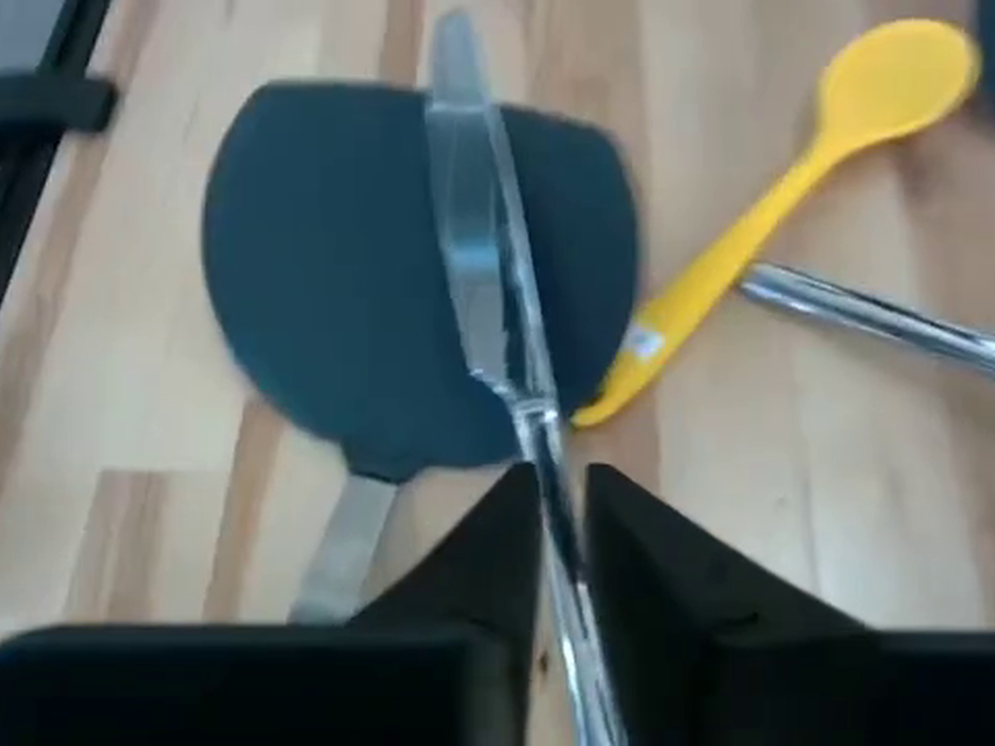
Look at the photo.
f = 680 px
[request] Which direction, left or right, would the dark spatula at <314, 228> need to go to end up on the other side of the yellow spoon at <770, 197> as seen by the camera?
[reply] Right.
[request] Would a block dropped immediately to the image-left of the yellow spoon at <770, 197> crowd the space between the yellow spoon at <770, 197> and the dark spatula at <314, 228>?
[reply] Yes.
